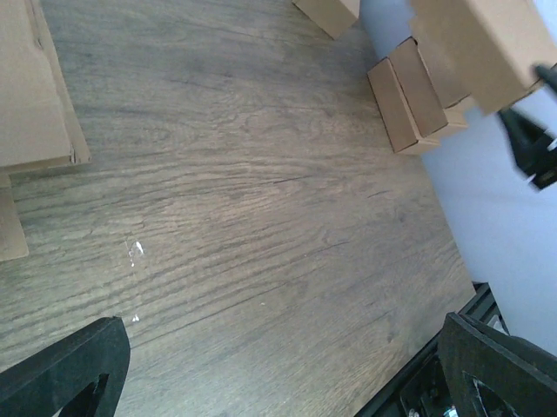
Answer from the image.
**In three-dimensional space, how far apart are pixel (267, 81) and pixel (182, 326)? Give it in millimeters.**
356 mm

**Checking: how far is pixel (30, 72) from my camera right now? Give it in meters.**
0.280 m

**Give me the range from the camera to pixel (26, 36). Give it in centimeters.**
28.6 cm

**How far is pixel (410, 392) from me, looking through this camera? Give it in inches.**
18.0 in

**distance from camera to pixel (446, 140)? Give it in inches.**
28.4 in

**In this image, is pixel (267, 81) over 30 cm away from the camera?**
yes

